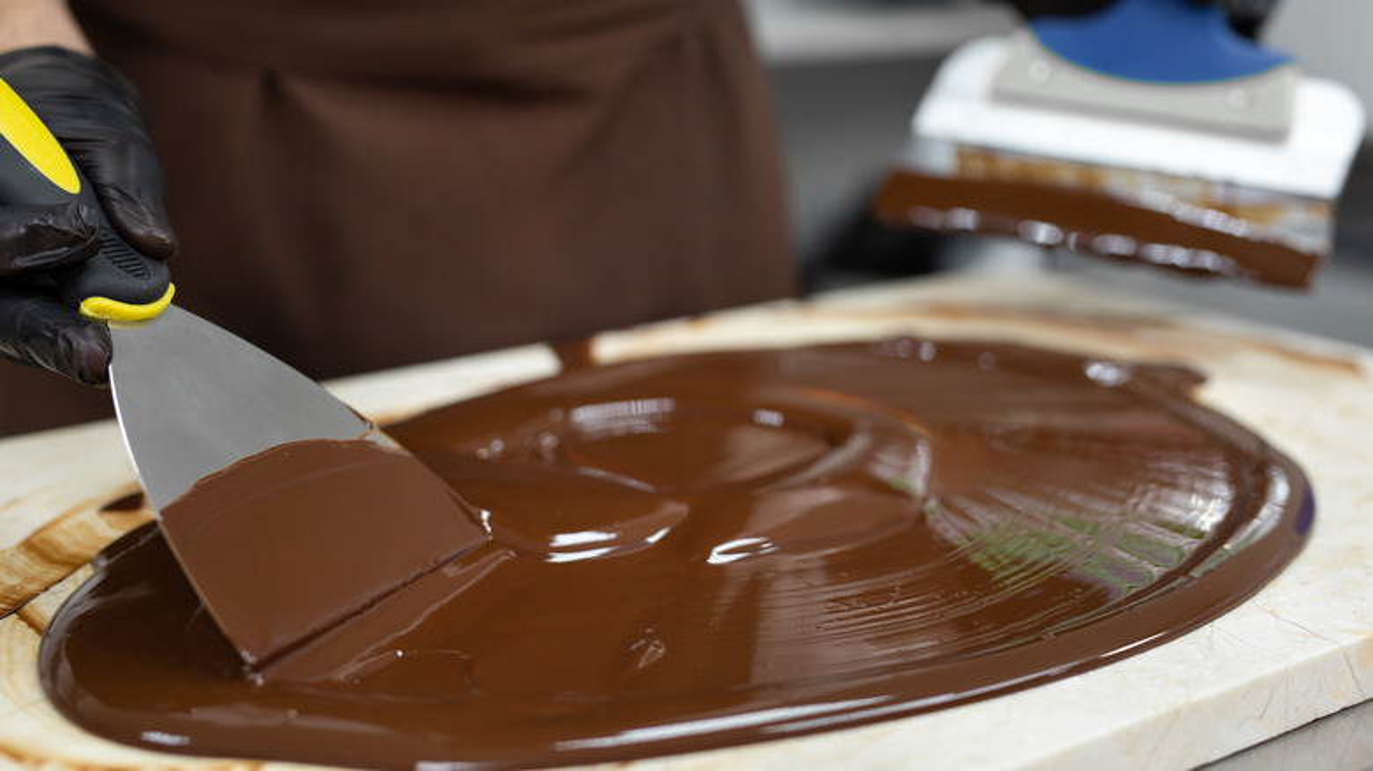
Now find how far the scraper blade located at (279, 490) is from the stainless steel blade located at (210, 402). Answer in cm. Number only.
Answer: 3
